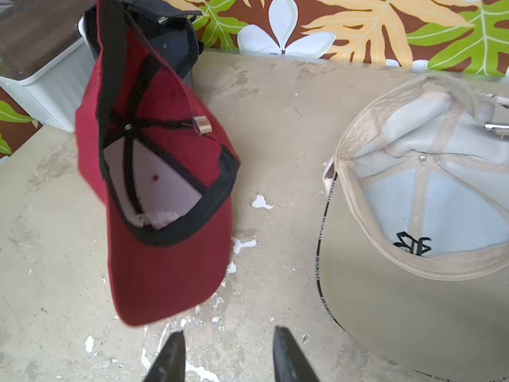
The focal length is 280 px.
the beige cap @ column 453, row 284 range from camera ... 24.1 centimeters
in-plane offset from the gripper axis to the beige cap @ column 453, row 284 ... right by 19.7 centimeters / down by 8.9 centimeters
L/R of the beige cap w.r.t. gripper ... right
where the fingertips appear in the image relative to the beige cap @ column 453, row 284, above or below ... below
